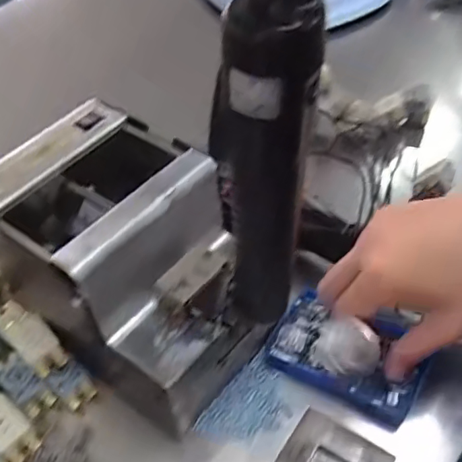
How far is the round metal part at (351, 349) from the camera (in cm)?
25.2
